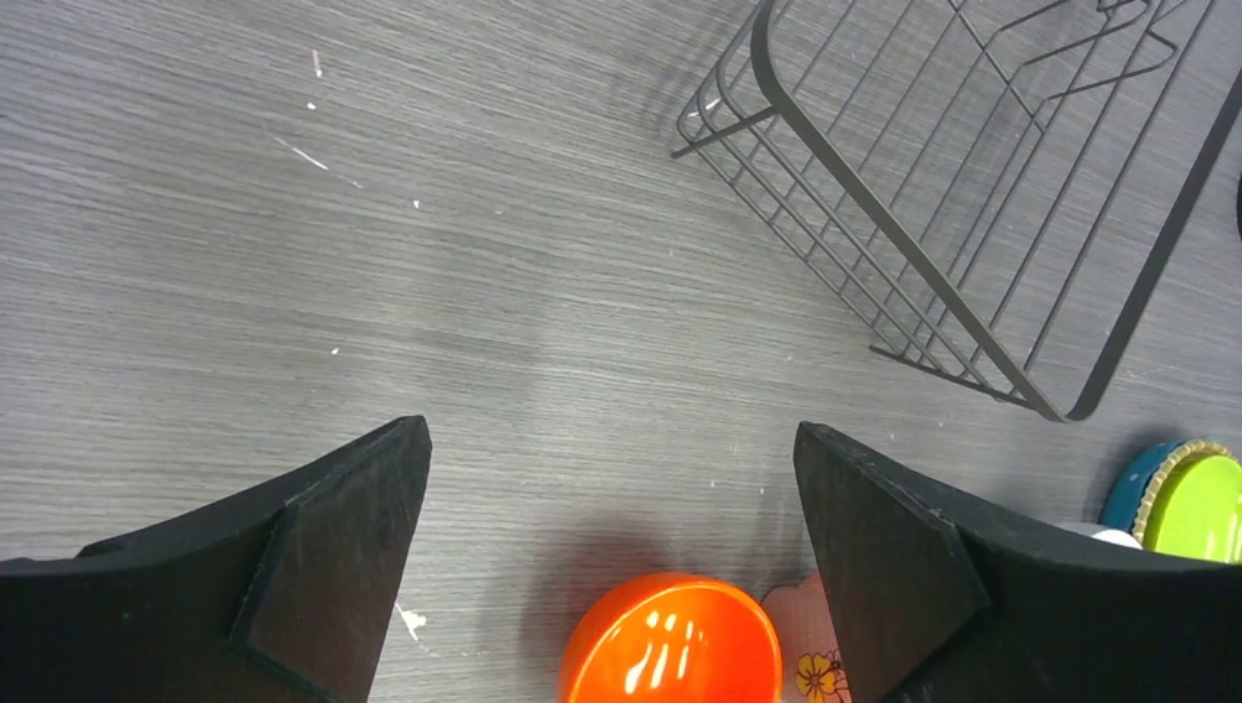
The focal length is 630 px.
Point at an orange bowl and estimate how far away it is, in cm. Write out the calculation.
Pixel: (674, 637)
Endpoints: (571, 637), (775, 637)
Size in pixels = 775 − 571 = 204 px
Actual size ≈ 9.8 cm
Distance = focal length × actual size ÷ size in pixels = 630 × 9.8 ÷ 204 = 30.3 cm
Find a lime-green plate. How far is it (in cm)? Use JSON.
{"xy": [1197, 508], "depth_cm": 48.9}
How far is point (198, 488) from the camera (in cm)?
25.1
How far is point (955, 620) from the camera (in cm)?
7.9
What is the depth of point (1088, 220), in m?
0.479
